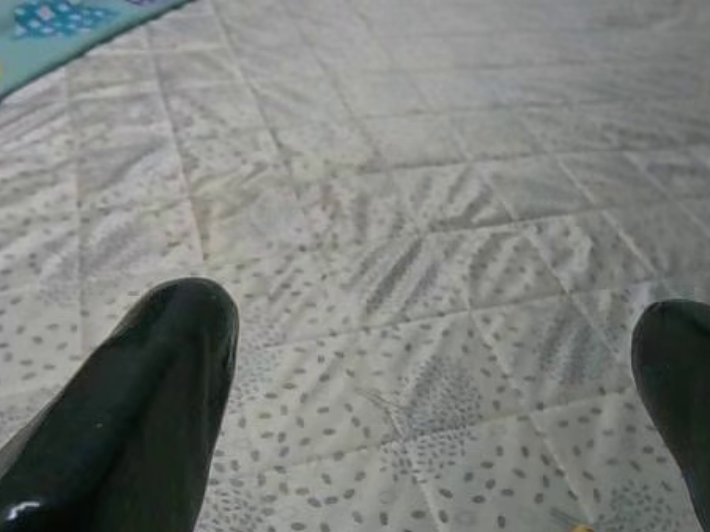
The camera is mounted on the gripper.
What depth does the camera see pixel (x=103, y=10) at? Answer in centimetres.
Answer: Approximately 84.1 cm.
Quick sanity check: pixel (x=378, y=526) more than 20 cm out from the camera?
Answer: yes
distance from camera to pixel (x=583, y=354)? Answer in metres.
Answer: Estimated at 0.494 m.
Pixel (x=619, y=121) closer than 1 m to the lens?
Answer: yes
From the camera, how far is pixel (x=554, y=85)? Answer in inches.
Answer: I'd estimate 31.3 in.
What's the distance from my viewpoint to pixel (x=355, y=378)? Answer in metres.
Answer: It's 0.466 m away.
